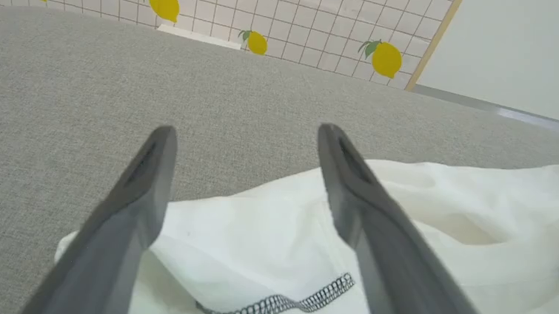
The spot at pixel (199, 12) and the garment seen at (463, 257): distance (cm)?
82.9 centimeters
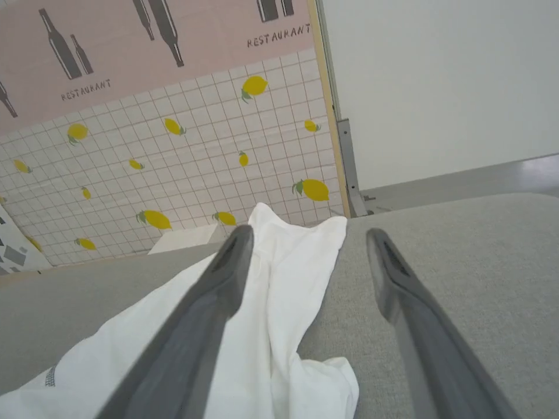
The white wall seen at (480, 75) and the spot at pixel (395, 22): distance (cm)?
33.5 centimeters
